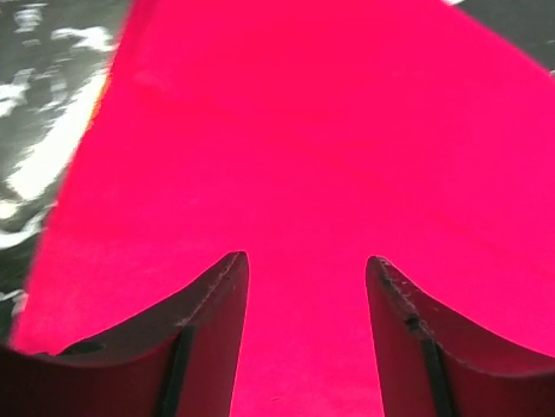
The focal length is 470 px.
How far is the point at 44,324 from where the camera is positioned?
252 millimetres

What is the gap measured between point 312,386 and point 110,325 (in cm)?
12.6

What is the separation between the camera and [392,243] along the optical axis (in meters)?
0.260

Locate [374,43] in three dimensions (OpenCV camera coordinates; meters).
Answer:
(0.047, -0.080, 0.220)

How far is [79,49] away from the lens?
0.208 meters

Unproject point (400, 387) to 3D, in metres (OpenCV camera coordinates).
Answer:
(0.026, 0.038, 0.097)

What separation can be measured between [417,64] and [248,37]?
84 millimetres

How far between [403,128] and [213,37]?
0.103 meters

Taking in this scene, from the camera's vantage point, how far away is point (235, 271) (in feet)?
0.420

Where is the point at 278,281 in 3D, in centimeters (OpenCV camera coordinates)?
(0.1, 4.1, 26.0)

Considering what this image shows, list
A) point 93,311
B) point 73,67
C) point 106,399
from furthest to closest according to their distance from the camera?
point 93,311, point 73,67, point 106,399

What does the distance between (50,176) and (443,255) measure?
21.3 centimetres

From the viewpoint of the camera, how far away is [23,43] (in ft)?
0.674

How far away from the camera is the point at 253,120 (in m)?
0.227

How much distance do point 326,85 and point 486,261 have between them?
14.6cm

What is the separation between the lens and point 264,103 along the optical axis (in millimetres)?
224

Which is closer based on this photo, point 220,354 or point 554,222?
point 220,354

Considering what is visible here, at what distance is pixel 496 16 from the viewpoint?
22.3 cm

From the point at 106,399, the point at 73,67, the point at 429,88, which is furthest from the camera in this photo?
the point at 429,88

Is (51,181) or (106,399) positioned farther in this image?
(51,181)

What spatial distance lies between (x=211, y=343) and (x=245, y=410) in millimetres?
212

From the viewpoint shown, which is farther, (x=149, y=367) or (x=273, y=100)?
(x=273, y=100)

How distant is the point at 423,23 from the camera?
0.719 ft
